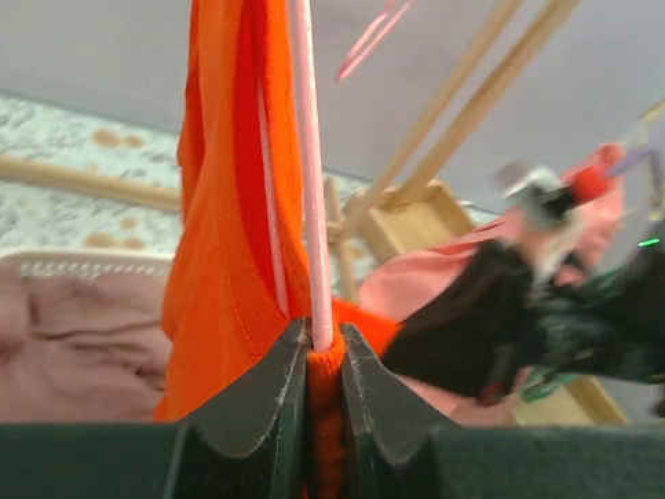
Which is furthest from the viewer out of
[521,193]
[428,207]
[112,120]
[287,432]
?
[428,207]

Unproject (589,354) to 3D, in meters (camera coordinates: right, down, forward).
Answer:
(0.170, 0.070, 0.353)

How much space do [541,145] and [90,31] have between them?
0.857 meters

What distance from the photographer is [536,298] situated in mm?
337

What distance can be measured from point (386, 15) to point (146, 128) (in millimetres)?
411

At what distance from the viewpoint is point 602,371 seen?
1.176 ft

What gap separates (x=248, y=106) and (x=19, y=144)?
2.234 ft

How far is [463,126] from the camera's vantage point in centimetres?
86.4

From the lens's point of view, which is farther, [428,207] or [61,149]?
[428,207]

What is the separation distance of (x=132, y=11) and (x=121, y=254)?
370 mm

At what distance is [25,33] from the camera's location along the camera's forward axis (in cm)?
74.3

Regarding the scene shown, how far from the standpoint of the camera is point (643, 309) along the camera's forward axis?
0.335 m

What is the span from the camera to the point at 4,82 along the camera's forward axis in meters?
0.790

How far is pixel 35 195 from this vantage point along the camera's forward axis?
691 millimetres

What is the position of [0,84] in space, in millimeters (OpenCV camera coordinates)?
(-488, -242, 793)

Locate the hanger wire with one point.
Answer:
(309, 141)

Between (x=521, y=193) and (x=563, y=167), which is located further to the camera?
(x=563, y=167)

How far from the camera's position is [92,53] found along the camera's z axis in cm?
78.3
